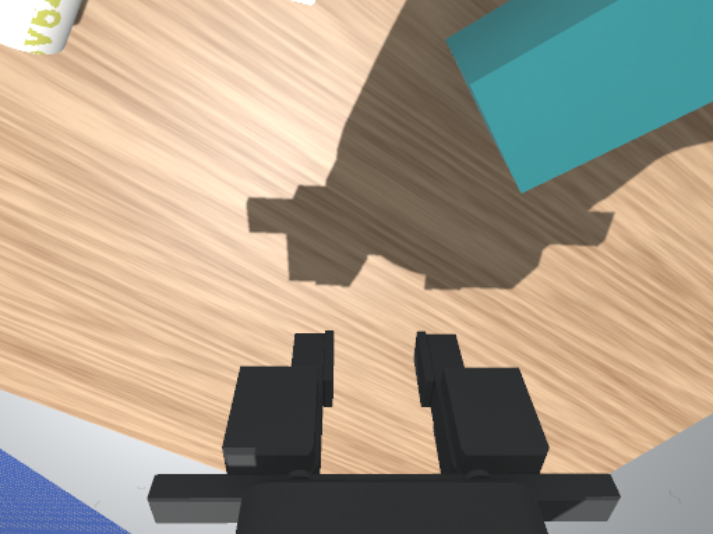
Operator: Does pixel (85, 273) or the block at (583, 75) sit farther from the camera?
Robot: pixel (85, 273)
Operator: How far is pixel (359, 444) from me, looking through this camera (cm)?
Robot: 21 cm
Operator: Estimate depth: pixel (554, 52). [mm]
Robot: 87 mm
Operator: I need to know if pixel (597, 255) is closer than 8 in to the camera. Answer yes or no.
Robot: yes
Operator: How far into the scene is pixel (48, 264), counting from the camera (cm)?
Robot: 16 cm
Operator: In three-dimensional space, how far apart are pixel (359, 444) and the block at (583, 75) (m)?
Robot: 0.16 m
